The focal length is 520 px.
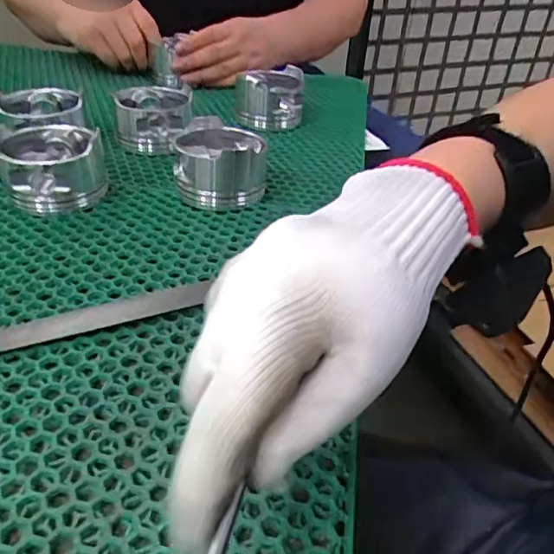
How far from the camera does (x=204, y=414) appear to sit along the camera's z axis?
16.4 centimetres

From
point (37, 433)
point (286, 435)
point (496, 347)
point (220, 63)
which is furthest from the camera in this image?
point (496, 347)

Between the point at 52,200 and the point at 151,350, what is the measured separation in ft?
0.57

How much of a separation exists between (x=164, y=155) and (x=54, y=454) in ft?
1.06

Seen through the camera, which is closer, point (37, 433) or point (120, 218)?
point (37, 433)

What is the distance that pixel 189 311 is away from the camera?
1.075 ft

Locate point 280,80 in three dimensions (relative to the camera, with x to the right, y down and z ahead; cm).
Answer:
(0.3, -22.6, 60.0)

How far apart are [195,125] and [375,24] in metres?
0.82

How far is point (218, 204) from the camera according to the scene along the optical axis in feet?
1.40

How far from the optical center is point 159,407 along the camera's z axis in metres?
0.27

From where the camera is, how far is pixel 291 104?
0.57 m

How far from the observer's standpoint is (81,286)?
0.34 meters

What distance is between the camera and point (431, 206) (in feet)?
0.68

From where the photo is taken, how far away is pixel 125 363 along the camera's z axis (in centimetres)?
29.4

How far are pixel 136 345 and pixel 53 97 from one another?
0.32m

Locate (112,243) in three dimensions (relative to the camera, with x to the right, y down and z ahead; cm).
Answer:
(-12.0, -2.4, 38.1)

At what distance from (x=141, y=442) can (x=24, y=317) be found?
0.12m

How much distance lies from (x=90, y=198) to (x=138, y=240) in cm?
6.9

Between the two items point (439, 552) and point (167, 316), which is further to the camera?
point (439, 552)

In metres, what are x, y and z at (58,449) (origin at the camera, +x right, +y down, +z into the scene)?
(-0.104, 0.082, 0.248)

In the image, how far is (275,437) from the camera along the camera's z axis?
0.17 m

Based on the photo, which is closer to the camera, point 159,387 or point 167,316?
point 159,387

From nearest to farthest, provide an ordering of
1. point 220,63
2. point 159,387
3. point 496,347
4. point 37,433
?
point 37,433 < point 159,387 < point 220,63 < point 496,347
